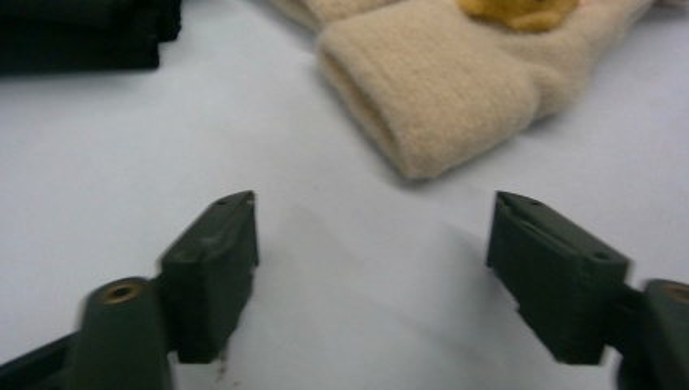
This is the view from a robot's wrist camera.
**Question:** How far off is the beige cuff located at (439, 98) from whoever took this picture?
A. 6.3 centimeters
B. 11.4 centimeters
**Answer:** B

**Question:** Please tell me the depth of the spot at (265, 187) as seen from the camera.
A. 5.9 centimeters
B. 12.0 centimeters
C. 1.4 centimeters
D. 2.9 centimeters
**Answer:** B

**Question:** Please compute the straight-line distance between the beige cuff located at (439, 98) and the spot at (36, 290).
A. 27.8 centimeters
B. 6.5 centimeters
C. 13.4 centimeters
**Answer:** C

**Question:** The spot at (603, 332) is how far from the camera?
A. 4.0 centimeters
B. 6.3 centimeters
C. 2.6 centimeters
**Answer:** B

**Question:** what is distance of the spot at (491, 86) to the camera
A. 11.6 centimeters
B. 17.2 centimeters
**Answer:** A

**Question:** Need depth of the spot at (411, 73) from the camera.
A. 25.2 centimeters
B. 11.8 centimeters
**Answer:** B

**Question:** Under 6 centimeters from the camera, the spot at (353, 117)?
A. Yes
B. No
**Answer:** B

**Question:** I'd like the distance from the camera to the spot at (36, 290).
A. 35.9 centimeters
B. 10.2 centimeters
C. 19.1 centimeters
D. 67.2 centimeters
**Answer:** B

